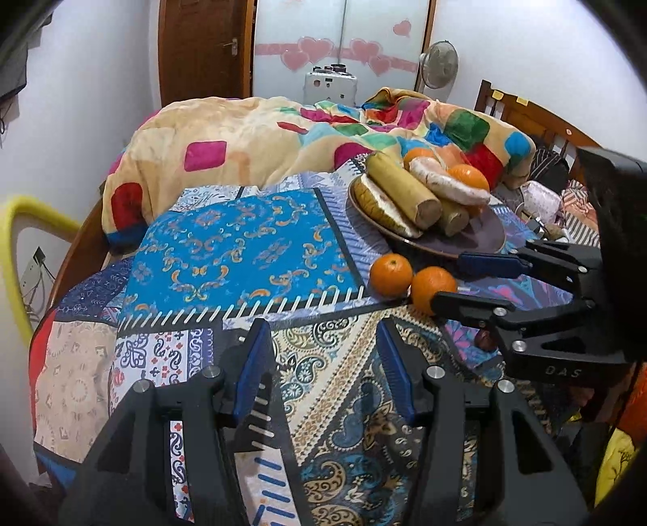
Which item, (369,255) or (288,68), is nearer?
(369,255)

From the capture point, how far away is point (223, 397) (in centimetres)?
6.6

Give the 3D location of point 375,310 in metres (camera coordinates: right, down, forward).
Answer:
(0.038, 0.037, 0.178)

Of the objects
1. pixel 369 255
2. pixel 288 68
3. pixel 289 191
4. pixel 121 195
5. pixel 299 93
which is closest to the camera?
pixel 369 255

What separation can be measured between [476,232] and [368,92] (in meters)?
2.047

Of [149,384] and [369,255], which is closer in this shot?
[149,384]

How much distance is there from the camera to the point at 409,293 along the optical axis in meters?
0.190

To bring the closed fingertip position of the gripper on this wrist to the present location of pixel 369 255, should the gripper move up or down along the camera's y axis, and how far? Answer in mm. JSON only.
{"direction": "up", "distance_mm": 40}

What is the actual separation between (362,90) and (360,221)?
203.2 cm

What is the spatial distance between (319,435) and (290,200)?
0.239 meters

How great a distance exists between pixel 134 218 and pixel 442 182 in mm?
575

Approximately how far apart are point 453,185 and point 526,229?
207 millimetres

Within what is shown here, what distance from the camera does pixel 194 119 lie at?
0.491 m

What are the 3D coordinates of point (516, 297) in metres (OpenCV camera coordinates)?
(0.189, 0.037, 0.189)

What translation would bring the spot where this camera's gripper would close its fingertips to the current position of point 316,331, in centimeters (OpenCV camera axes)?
(-0.5, 1.3, 3.3)

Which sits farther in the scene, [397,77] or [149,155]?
[397,77]

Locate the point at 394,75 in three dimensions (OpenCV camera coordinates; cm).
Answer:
(60.3, -159.6, 165.0)

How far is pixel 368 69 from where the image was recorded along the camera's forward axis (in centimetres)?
159.1

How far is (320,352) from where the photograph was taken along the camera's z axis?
152 millimetres

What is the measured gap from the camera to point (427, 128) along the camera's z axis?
731 mm

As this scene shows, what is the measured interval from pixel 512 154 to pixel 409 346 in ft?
2.435

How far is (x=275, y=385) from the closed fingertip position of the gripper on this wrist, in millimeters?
49

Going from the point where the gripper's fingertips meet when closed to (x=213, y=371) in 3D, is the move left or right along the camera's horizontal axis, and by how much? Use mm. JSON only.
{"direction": "left", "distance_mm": 38}

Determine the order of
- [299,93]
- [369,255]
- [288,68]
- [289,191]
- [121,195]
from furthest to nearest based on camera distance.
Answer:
[299,93] → [288,68] → [121,195] → [289,191] → [369,255]

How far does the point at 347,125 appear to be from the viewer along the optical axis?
661 millimetres

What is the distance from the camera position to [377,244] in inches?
9.12

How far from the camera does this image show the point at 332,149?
44.3cm
